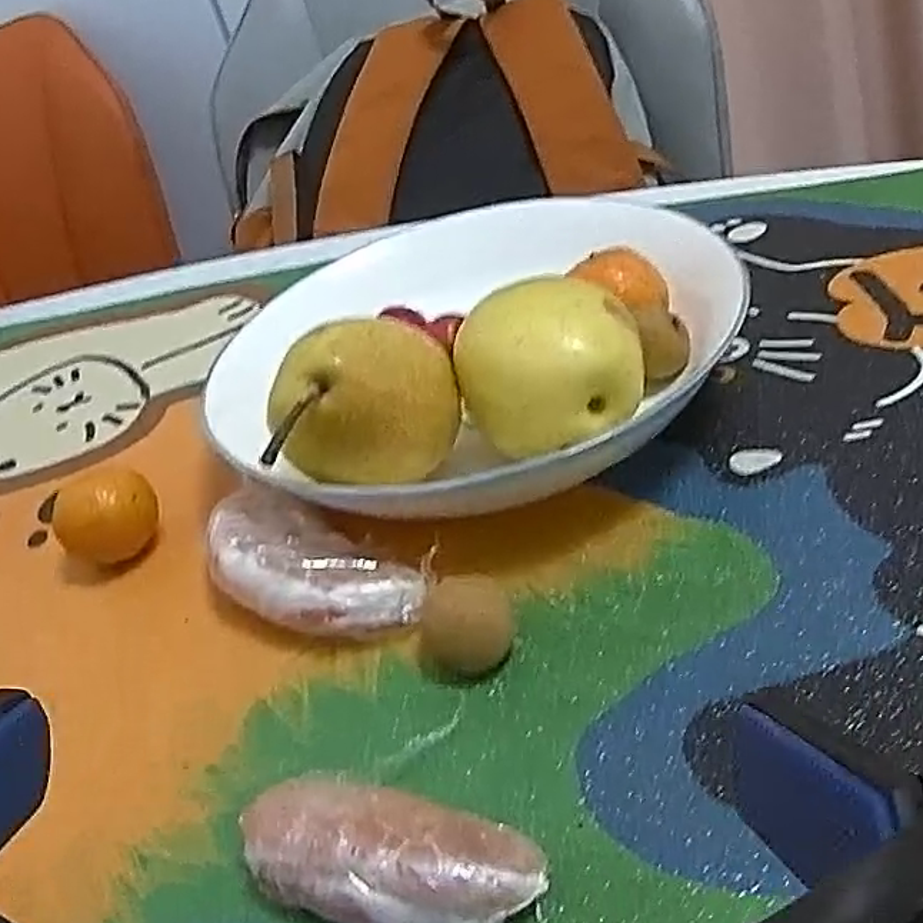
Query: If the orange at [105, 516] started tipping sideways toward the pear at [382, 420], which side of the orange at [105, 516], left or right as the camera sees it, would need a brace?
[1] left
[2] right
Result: [2] right
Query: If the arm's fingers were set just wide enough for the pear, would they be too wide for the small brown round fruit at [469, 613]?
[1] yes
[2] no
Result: [1] yes
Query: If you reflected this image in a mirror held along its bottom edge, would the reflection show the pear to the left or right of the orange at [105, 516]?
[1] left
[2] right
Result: [2] right
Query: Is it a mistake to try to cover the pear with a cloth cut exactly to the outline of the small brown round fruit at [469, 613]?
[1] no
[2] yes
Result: [2] yes
